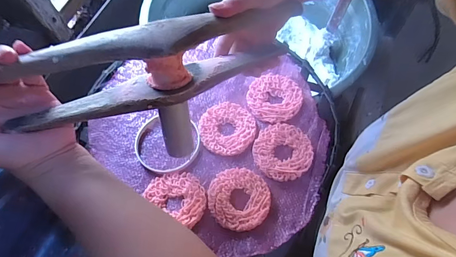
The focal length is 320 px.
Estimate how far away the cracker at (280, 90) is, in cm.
47.0
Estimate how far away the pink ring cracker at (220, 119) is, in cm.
44.7
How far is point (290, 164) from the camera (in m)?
0.425
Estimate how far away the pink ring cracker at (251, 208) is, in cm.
39.8
